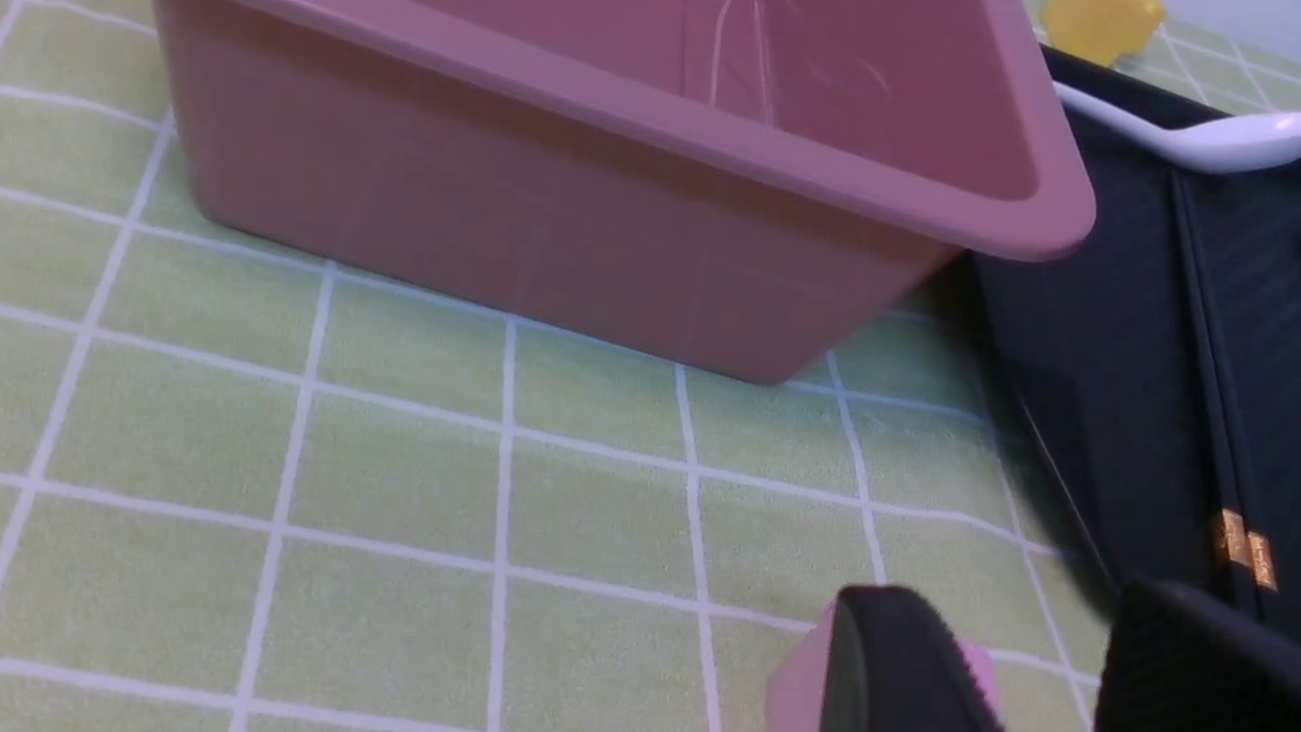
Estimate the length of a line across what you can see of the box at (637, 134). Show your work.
Real size ~ 20.7 cm
Edges: (180, 134), (1071, 134)
Size in pixels = 1071 - 180 = 891 px
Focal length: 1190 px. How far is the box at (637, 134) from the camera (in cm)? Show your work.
Distance = focal length * real size / size in pixels = 1190 * 20.7 / 891 = 27.6 cm
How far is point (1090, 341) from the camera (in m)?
0.389
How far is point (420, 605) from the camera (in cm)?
24.5
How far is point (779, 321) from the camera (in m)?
0.297
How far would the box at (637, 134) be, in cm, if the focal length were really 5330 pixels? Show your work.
Distance = focal length * real size / size in pixels = 5330 * 20.7 / 891 = 123.8 cm
